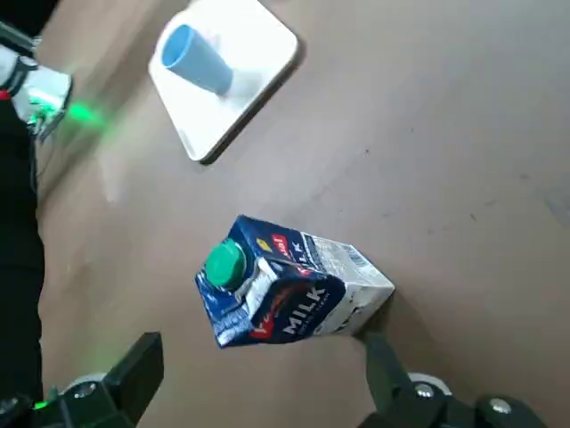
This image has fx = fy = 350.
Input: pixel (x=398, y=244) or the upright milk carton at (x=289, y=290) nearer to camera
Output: The upright milk carton at (x=289, y=290).
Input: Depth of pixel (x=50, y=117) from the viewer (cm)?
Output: About 107 cm.
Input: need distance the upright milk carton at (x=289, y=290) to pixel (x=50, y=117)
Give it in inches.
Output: About 46 in.
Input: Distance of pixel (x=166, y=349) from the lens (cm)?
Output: About 54 cm.
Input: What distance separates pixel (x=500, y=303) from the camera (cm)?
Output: About 30 cm.
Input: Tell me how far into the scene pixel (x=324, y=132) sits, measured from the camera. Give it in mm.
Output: About 465 mm.
